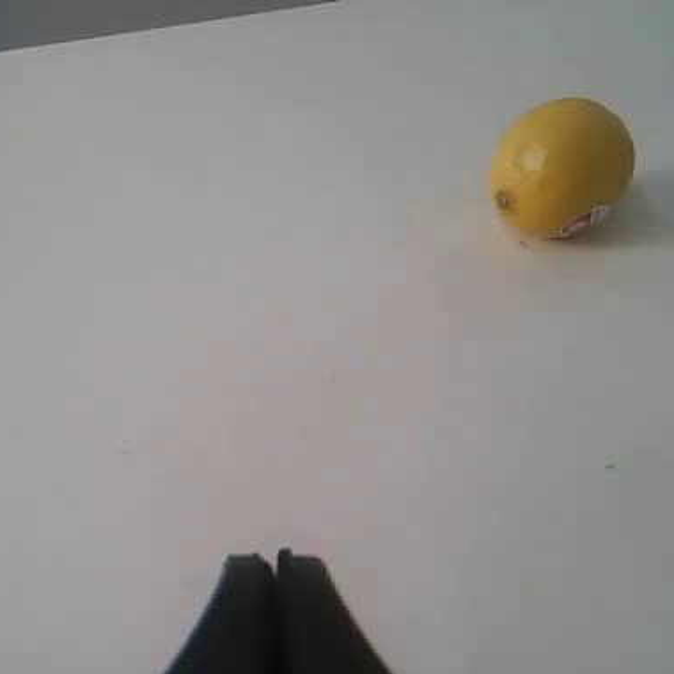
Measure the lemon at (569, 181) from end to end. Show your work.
Actual span ≈ 5.5 cm
Edge pixels: (528, 112), (593, 222)
Apparent span = √((593 − 528)² + (222 − 112)²) = 128 px
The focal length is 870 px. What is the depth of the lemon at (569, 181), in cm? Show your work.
Depth = focal length × actual span ÷ apparent span = 870 × 5.5 ÷ 128 = 37.4 cm
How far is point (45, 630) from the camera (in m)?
0.269
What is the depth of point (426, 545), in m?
0.279
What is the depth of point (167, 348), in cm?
37.0
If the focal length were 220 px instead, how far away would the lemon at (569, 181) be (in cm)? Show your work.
Depth = focal length × actual span ÷ apparent span = 220 × 5.5 ÷ 128 = 9.5 cm
